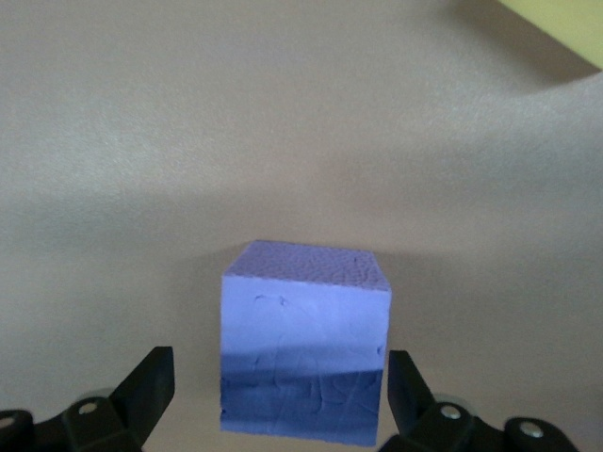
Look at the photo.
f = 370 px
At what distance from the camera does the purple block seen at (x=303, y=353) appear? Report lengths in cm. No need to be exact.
Roughly 13 cm from the viewpoint.
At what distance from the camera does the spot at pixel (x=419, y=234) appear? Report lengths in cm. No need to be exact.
Roughly 18 cm from the viewpoint.
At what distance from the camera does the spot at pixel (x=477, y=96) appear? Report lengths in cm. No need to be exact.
Roughly 16 cm from the viewpoint.
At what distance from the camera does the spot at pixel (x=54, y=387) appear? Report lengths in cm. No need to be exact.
Roughly 20 cm from the viewpoint.
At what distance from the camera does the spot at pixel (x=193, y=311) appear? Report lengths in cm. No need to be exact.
Roughly 19 cm from the viewpoint.
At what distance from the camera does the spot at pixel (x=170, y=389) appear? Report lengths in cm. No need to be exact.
Roughly 15 cm from the viewpoint.
